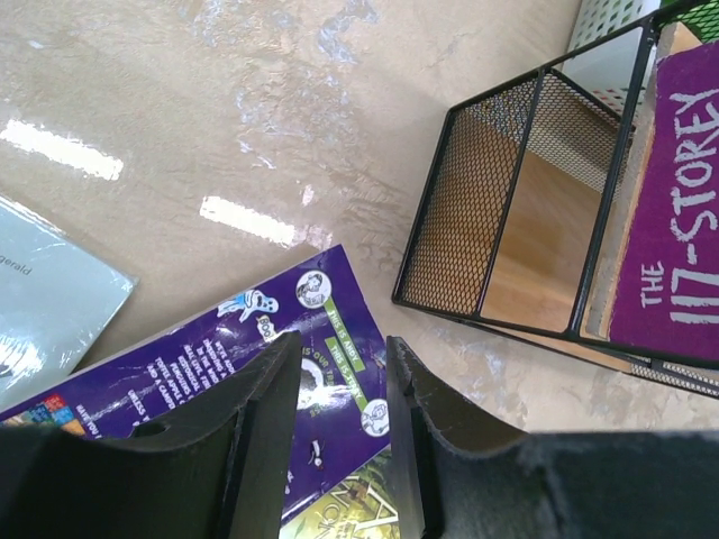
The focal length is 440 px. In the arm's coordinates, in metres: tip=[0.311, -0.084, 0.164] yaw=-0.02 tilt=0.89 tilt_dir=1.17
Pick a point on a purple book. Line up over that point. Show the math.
Purple book: pixel (316, 298)
Going straight down, the gripper lands at: (265, 309)
Gap right in the picture ≈ 0.032 m
Gap up in the picture ≈ 0.005 m
Picture right, in the arm's axes = (cos(yaw), sin(yaw)) = (cos(-0.02), sin(-0.02)) = (1.000, -0.020)
Picture up, in the arm's axes = (-sin(yaw), cos(yaw)) = (0.020, 1.000)
Move = gap right · picture right + gap up · picture up = 0.032 · (1.000, -0.020) + 0.005 · (0.020, 1.000) = (0.032, 0.004) m
Target = tip + move = (0.311, -0.084) + (0.032, 0.004) = (0.343, -0.080) m
Length of the move = √(0.032² + 0.004²) = 0.032 m
Lined up before the move (within 0.02 m)? 0.032 ≥ 0.02, so no
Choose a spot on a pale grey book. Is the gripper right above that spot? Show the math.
Pale grey book: pixel (61, 294)
Going straight down, the gripper lands at: (265, 309)
Gap right in the picture ≈ -0.101 m
Gap up in the picture ≈ 0.009 m
Picture right, in the arm's axes = (cos(yaw), sin(yaw)) = (cos(-0.02), sin(-0.02)) = (1.000, -0.020)
Picture up, in the arm's axes = (-sin(yaw), cos(yaw)) = (0.020, 1.000)
Move = gap right · picture right + gap up · picture up = -0.101 · (1.000, -0.020) + 0.009 · (0.020, 1.000) = (-0.101, 0.011) m
Target = tip + move = (0.311, -0.084) + (-0.101, 0.011) = (0.210, -0.073) m
Length of the move = √((-0.101)² + 0.011²) = 0.102 m
Lined up (within 0.02 m)? 0.102 ≥ 0.02, so no
